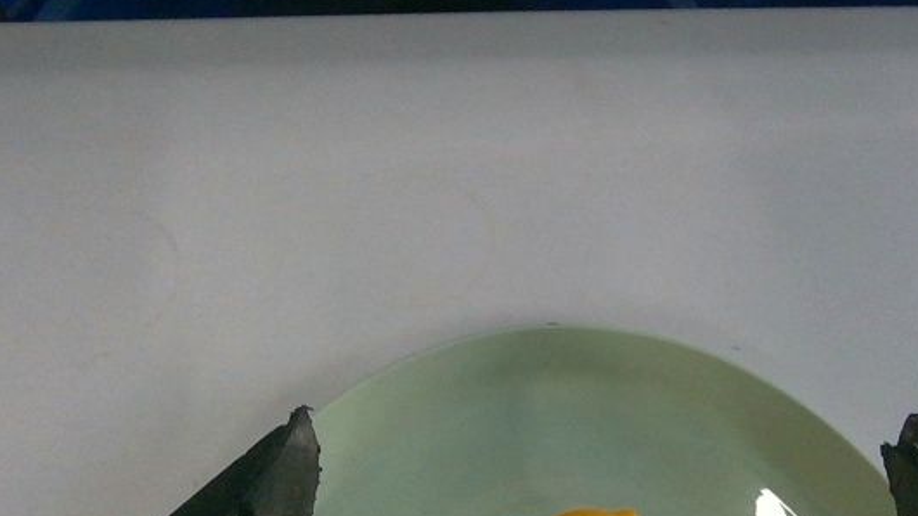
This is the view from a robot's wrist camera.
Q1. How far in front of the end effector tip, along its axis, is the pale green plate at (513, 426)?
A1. 71 mm.

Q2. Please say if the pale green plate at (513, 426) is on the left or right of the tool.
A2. Left.

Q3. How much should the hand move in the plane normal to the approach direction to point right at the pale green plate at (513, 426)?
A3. Left: 16 mm, down: 57 mm.

